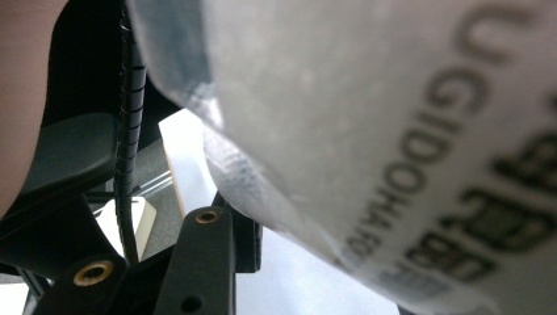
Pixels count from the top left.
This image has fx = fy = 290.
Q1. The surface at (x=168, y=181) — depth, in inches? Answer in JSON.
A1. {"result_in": 51.1}

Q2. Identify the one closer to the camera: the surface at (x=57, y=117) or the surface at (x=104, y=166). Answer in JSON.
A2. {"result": "surface at (x=104, y=166)"}

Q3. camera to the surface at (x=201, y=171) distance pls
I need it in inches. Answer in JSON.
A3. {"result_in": 11.9}

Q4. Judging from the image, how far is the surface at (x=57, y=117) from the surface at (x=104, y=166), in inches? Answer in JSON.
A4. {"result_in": 4.6}

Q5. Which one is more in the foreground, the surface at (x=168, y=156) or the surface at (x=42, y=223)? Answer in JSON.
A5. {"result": "surface at (x=42, y=223)"}

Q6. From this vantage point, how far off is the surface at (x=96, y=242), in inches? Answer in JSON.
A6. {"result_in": 12.1}

